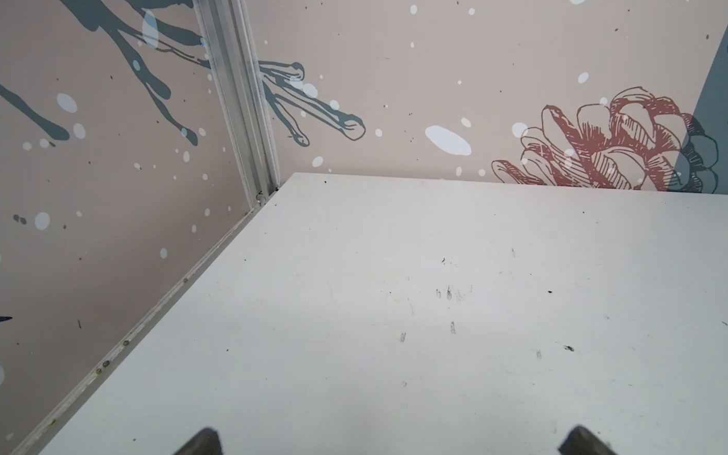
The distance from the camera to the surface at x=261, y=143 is 51.3cm.
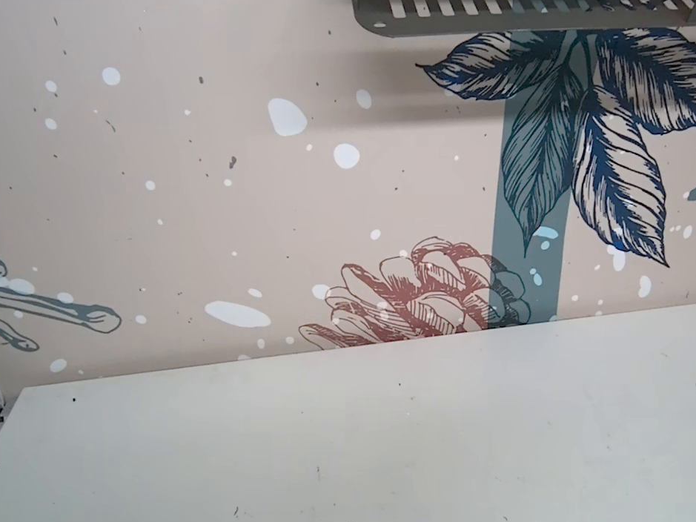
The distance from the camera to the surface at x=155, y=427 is 49.6cm.
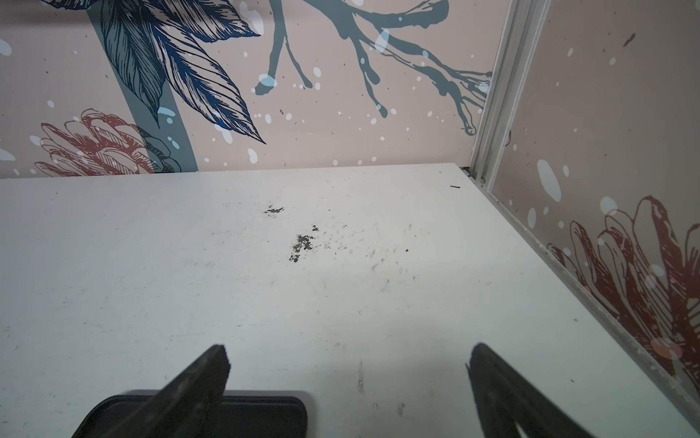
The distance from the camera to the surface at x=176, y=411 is 6.7cm.
